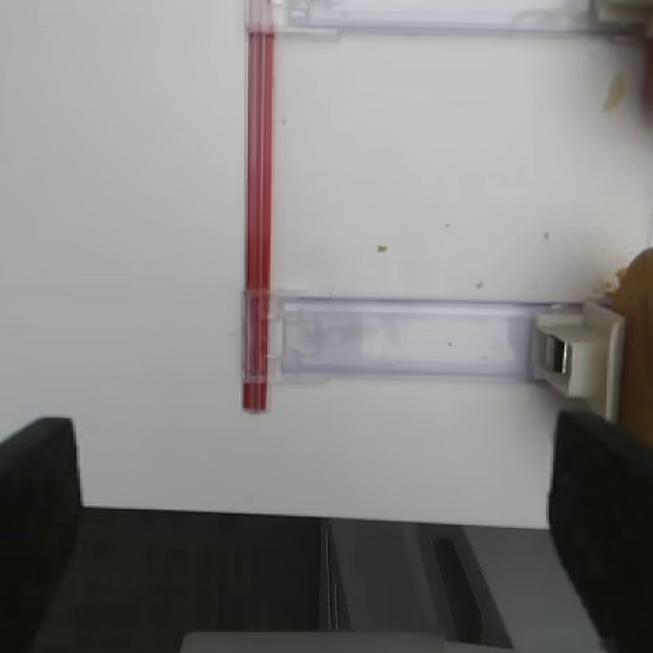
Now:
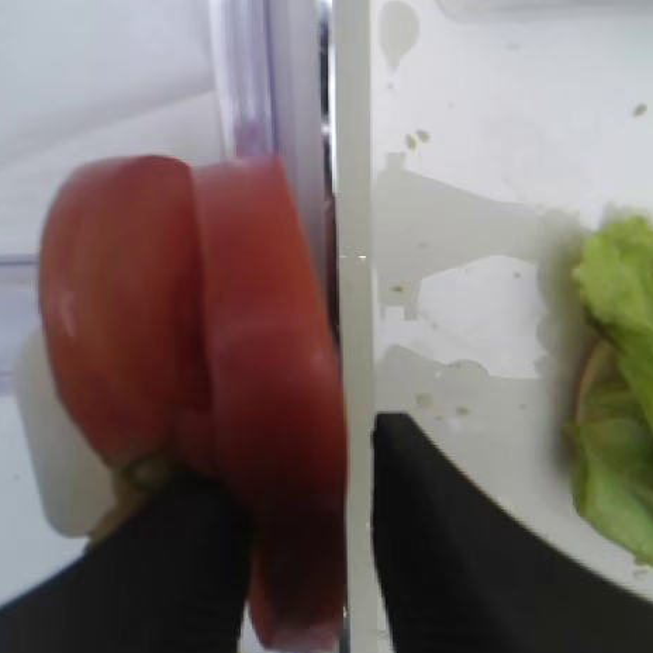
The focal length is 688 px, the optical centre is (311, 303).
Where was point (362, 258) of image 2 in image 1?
out of view
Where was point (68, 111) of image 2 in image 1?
out of view
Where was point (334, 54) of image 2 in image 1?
out of view
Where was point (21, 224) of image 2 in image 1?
out of view
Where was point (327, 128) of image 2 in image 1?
out of view
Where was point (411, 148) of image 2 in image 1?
out of view
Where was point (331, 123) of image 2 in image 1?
out of view
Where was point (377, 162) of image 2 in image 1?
out of view
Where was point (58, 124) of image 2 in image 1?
out of view
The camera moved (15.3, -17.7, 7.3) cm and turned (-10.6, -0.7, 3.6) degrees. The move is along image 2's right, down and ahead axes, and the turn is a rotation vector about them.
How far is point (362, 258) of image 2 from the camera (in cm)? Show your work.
In image 1: out of view, so can't triangulate
Depth by eye ≈ 15.9 cm
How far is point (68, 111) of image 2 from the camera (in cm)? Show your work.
In image 1: out of view, so can't triangulate
Depth by eye ≈ 15.1 cm
